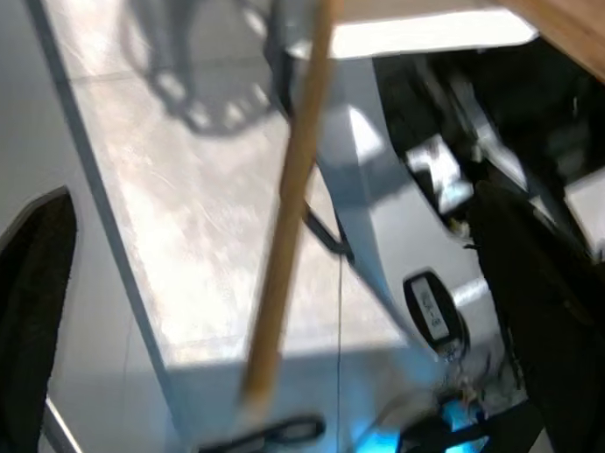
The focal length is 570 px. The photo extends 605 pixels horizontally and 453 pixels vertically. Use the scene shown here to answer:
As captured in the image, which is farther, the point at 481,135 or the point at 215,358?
the point at 215,358

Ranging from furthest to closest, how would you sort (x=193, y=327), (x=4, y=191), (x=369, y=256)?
(x=193, y=327) → (x=369, y=256) → (x=4, y=191)

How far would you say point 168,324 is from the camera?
42.90 inches

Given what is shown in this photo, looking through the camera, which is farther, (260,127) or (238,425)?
(238,425)

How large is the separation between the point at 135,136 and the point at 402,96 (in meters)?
0.413

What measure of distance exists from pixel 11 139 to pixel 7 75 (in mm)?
71

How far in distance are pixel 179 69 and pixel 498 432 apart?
2.014ft

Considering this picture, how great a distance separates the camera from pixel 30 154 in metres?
0.574

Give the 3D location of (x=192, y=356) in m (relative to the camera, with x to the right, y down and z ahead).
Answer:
(-0.236, 0.271, 1.166)

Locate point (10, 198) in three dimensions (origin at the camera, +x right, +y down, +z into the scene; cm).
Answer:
(-28.0, -2.7, 51.3)

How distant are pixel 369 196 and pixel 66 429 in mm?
404

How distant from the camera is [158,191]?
0.890 m

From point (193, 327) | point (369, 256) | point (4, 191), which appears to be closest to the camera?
point (4, 191)

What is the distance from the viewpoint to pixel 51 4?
682 millimetres

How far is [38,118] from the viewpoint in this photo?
61.9 cm

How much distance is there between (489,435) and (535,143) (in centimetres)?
38.3

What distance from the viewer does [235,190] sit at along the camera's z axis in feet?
3.005

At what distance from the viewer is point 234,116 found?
830 millimetres

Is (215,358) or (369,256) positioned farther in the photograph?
(215,358)

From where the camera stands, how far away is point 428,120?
624mm

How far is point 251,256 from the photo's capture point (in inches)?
39.94

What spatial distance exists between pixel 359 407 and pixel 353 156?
952 mm

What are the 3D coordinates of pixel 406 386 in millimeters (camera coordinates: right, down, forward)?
(236, 376, 1376)
